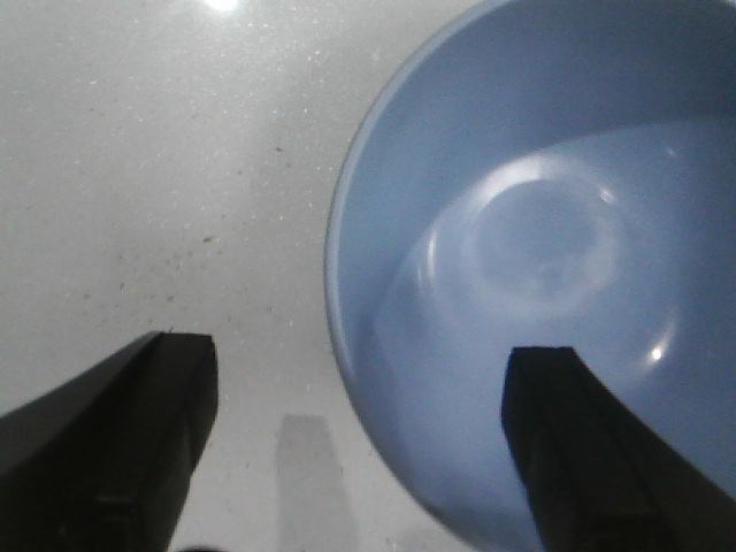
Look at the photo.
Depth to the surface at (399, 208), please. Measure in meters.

From the viewpoint of this photo, the surface at (399, 208) is 0.165 m away.

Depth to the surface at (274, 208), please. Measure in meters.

From the viewpoint of this photo, the surface at (274, 208) is 0.189 m away.

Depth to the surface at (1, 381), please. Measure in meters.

From the viewpoint of this photo, the surface at (1, 381) is 0.185 m away.

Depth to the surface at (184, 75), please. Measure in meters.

From the viewpoint of this photo, the surface at (184, 75) is 0.191 m away.

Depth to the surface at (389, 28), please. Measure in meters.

From the viewpoint of this photo, the surface at (389, 28) is 0.192 m away.

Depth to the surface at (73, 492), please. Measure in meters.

From the viewpoint of this photo, the surface at (73, 492) is 0.072 m away.

